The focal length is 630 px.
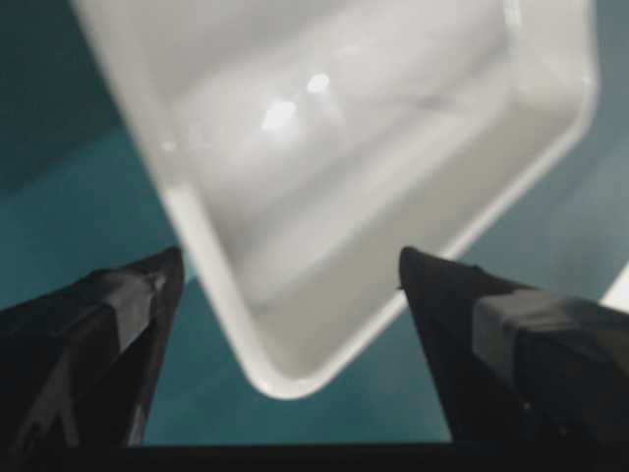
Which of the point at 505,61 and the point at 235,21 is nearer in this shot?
the point at 235,21

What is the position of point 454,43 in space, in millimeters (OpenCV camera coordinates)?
(85, -105, 348)

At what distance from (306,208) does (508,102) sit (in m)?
0.176

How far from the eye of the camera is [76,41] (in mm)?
215

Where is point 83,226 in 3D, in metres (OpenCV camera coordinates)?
(-0.081, -0.002, 0.230)

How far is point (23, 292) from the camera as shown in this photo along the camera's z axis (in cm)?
22.0

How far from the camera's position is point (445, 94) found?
352 mm

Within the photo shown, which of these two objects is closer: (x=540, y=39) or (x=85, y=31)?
(x=85, y=31)

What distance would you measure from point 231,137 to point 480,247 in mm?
215

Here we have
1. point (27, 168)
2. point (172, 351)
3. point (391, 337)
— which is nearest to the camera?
point (27, 168)

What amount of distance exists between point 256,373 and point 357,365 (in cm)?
10.3

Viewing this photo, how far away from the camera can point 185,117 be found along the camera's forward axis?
0.810ft

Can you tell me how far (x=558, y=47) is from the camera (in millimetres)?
383

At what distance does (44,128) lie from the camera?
0.214 m

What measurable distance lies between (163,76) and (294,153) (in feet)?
0.241

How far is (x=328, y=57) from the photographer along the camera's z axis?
28.8 centimetres

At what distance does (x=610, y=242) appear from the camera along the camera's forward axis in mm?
547

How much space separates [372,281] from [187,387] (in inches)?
4.28

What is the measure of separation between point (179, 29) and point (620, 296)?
50.4cm

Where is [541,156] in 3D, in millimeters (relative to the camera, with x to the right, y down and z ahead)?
(147, -46, 384)

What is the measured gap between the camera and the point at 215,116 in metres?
0.256

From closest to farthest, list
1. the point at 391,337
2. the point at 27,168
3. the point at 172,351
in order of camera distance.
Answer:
the point at 27,168 → the point at 172,351 → the point at 391,337

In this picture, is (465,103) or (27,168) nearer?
(27,168)
